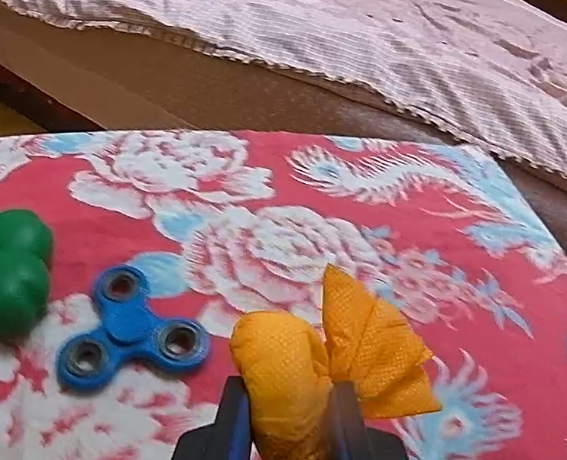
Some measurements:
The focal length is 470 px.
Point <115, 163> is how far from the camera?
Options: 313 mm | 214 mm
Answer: 313 mm
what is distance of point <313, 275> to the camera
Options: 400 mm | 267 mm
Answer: 267 mm
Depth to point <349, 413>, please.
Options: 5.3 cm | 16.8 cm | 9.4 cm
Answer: 9.4 cm
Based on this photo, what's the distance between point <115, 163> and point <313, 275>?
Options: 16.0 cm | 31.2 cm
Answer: 16.0 cm
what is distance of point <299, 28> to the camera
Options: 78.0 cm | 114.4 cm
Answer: 78.0 cm
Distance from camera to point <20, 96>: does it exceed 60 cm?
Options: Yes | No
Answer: Yes
